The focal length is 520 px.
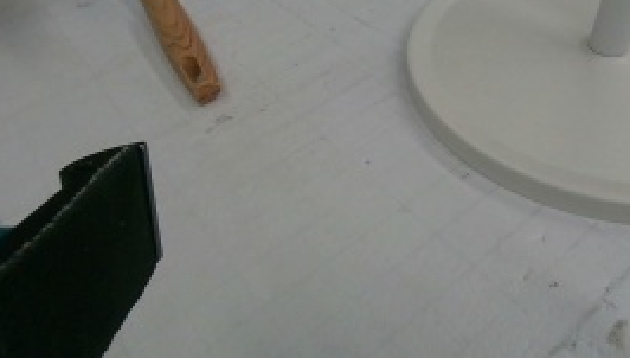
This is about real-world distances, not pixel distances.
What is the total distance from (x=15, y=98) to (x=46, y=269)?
0.287m

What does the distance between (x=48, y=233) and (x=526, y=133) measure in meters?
0.201

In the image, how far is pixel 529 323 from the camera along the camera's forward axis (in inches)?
6.98

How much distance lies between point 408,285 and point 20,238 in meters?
0.149

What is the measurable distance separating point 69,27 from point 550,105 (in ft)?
1.039

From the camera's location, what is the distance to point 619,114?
22.1 cm

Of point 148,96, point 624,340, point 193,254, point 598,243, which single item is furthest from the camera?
point 148,96

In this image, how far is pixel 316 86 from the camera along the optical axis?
0.280m

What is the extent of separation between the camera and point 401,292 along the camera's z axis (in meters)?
0.192

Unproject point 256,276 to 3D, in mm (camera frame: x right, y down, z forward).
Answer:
(-22, 38, 206)

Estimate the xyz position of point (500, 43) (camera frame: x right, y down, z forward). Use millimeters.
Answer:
(100, -72, 265)

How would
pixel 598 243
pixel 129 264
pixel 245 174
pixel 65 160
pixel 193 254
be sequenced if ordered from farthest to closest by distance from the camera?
pixel 65 160 → pixel 245 174 → pixel 193 254 → pixel 598 243 → pixel 129 264

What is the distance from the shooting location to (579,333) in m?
0.172

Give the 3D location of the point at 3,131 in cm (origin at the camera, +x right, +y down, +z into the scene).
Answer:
(-17.1, -2.7, 29.1)

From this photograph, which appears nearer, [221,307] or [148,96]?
[221,307]

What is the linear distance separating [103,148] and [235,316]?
12.7 centimetres

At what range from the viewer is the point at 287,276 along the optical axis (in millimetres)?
204

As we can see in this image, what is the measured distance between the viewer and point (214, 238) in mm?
221

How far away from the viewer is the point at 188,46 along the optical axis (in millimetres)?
292

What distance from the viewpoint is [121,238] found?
8.5 centimetres

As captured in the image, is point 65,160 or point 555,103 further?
point 65,160

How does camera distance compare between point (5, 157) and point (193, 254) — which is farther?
point (5, 157)

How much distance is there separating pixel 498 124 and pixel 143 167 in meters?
0.177
